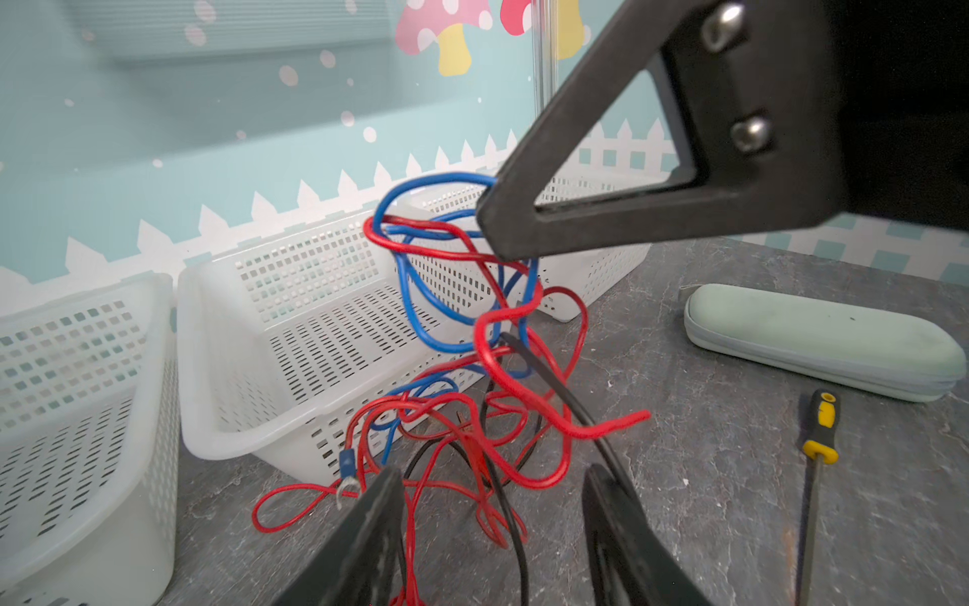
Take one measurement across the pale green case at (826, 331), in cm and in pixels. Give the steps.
True size ≈ 6.6 cm
Endpoints: (815, 377), (834, 302)
Apparent size = √((834 − 815)² + (377 − 302)²) = 77 px
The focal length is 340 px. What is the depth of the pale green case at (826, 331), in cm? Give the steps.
Depth = focal length × true size / apparent size = 340 × 6.6 / 77 = 29.1 cm
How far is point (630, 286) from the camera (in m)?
0.450
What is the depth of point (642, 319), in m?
0.391
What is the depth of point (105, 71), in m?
0.350
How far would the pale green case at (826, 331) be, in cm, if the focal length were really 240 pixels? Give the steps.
Depth = focal length × true size / apparent size = 240 × 6.6 / 77 = 20.6 cm
